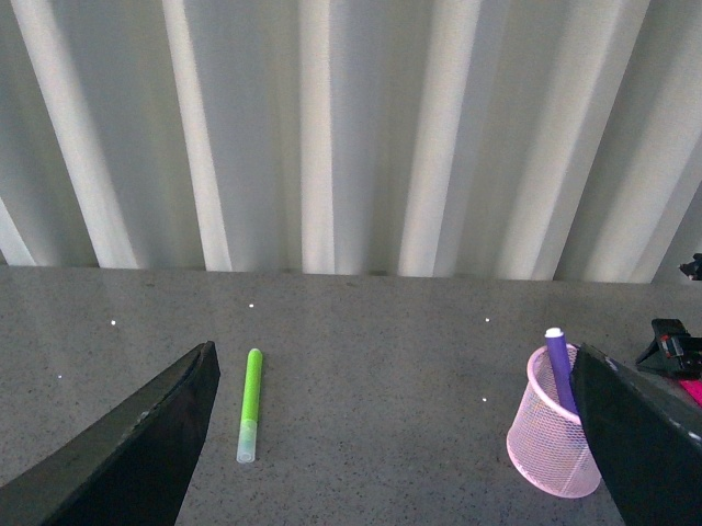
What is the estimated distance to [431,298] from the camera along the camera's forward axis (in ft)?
2.044

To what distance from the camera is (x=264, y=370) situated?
0.482 m

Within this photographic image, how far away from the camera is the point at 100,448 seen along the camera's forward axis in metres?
0.065

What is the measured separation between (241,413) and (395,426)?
0.149 m

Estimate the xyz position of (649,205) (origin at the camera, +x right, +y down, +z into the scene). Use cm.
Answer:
(41.0, -8.8, 59.6)

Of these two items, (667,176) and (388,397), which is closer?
(388,397)

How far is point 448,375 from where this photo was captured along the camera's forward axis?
0.492m

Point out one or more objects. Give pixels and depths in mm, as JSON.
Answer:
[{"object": "purple pen", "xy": [559, 367], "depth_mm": 374}, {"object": "cup", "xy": [548, 439], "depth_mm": 350}]

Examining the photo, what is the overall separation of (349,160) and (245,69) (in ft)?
0.540

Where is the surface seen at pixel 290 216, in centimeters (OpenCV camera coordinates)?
(-9.2, -8.0, 65.8)

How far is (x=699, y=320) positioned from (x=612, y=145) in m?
0.274

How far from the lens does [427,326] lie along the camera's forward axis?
0.567 m

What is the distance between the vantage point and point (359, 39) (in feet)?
1.608

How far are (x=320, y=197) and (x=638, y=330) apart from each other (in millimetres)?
461

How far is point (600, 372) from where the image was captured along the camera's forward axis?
89 mm

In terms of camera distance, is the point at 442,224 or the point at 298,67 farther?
the point at 442,224

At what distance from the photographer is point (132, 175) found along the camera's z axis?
58.8cm

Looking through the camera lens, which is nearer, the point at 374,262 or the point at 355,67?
the point at 355,67
